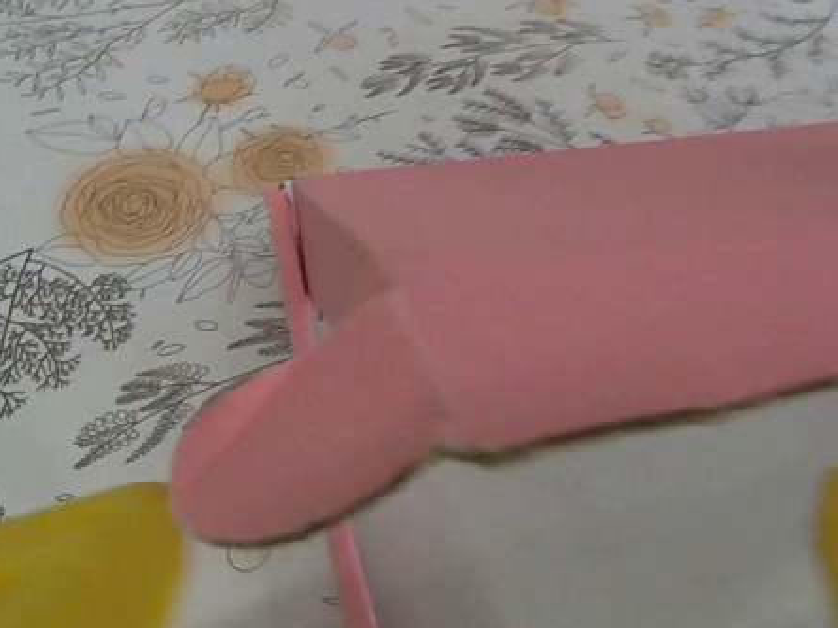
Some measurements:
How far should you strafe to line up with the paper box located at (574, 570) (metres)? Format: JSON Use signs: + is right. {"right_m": 0.019}
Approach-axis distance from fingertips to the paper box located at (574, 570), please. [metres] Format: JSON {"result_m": 0.045}
